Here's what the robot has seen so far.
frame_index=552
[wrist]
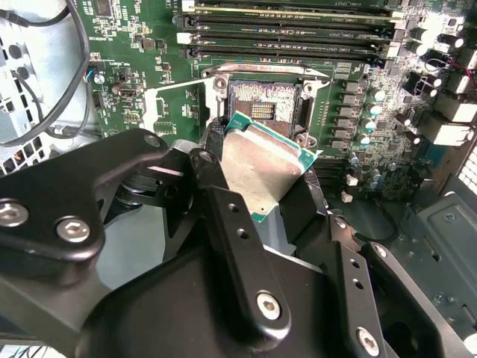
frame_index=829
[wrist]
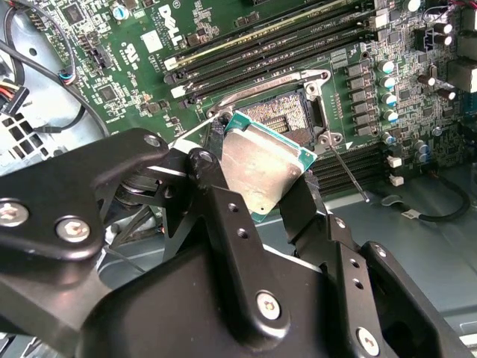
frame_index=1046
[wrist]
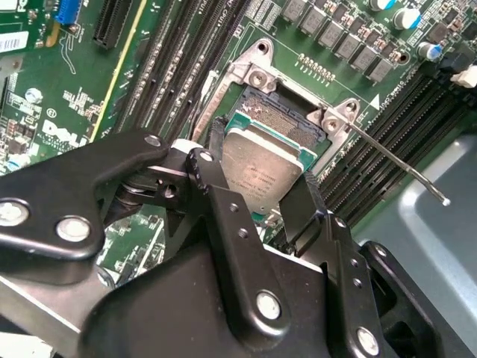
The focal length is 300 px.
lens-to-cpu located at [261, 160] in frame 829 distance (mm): 142
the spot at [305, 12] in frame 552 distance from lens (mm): 204
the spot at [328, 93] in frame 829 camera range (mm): 236
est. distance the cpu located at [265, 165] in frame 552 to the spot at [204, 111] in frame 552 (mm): 132
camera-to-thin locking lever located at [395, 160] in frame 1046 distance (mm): 119
